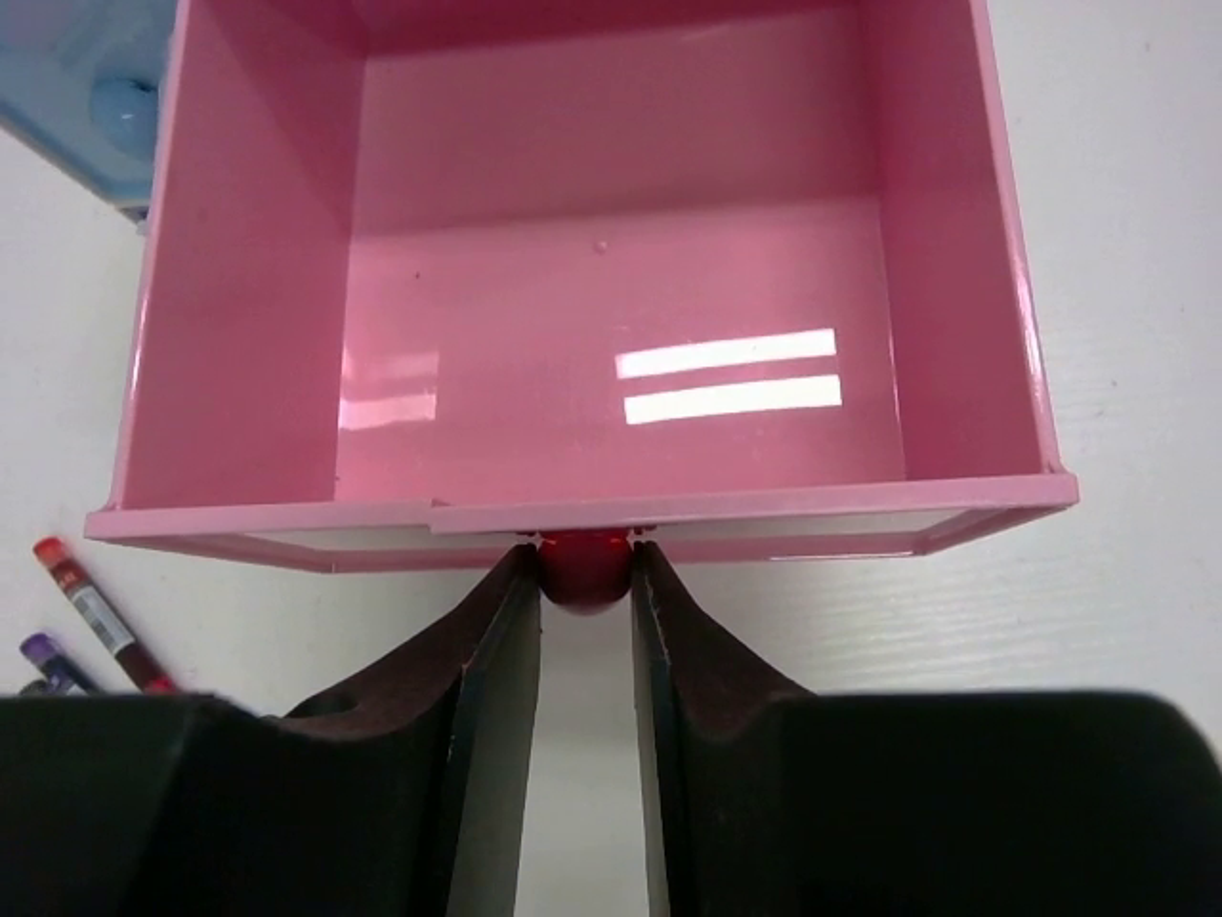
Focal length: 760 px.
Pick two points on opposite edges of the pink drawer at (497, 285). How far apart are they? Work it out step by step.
Actual size ≈ 15.0 cm
Endpoints: (144, 285), (1028, 285)
Apparent size = 1028 − 144 = 884 px
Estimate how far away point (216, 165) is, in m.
0.151
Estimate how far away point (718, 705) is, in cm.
7.2
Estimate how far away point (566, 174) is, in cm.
19.7
